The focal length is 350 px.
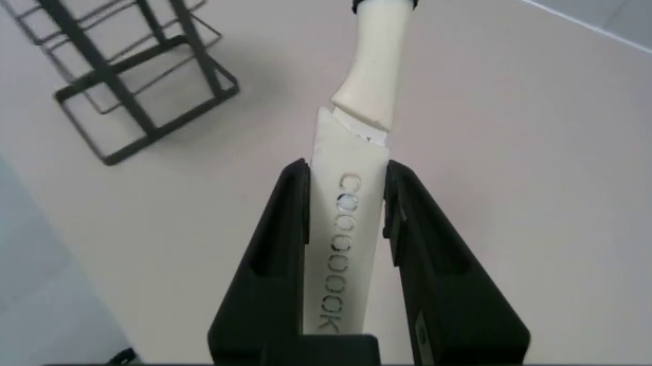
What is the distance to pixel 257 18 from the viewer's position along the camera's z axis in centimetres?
39.8

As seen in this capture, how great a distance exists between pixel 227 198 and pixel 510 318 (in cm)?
24.2

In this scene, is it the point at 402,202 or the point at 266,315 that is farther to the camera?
the point at 402,202

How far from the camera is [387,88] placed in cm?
11.4

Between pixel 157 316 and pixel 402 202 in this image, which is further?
pixel 157 316

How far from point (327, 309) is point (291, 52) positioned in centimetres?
30.9

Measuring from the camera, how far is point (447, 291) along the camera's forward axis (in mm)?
73

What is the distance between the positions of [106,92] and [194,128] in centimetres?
10.7

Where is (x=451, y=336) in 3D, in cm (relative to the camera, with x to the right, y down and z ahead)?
(2.4, 2.9, 6.5)

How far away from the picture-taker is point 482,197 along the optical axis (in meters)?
0.274

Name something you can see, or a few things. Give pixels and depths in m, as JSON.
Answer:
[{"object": "blade", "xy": [351, 202], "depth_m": 0.116}]

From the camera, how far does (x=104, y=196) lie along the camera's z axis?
0.927ft

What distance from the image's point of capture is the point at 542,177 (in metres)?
0.282

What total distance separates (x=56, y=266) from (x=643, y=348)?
123.7cm

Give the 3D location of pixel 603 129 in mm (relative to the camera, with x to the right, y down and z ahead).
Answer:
(250, -48, 308)

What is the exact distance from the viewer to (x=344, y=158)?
0.114 m

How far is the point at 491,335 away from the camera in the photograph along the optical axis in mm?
65

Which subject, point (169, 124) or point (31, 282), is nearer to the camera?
point (169, 124)
